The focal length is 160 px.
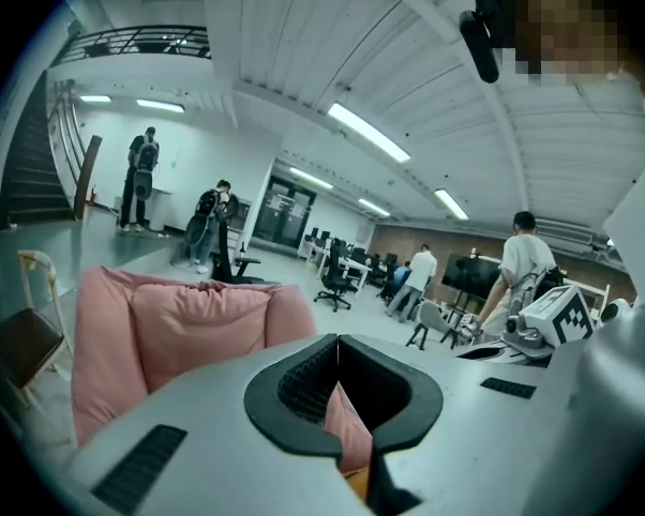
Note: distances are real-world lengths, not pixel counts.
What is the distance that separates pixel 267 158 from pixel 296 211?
1.89 metres

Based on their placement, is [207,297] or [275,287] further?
[275,287]

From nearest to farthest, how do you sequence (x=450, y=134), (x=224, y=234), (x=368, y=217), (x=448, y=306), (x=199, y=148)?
(x=224, y=234) → (x=450, y=134) → (x=199, y=148) → (x=448, y=306) → (x=368, y=217)

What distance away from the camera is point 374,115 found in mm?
1661

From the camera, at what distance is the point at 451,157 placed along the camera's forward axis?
1.75 meters

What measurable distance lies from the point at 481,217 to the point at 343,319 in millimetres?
3966

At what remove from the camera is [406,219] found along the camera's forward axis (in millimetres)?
4479

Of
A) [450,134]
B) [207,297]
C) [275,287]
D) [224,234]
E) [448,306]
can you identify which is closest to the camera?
[207,297]

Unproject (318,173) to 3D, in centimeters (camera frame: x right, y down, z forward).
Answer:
(-11.7, -219.4, 394.2)

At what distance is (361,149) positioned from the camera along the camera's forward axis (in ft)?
7.34

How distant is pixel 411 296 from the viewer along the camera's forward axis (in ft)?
9.06

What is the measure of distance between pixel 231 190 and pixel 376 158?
274.5cm

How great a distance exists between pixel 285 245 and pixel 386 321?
3552mm

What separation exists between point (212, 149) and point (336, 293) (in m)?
3.63

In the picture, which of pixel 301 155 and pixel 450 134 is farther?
pixel 301 155

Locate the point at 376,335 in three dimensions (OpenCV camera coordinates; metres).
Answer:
(0.752, 1.105, 2.090)

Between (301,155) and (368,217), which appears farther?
(368,217)

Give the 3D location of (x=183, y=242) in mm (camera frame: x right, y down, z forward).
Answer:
(-2415, -260, 2365)

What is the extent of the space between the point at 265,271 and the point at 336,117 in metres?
2.88

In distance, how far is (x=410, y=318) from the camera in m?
2.93

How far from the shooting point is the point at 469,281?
247.9 cm

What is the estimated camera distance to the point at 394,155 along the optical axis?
1816mm

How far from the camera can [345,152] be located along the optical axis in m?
2.87
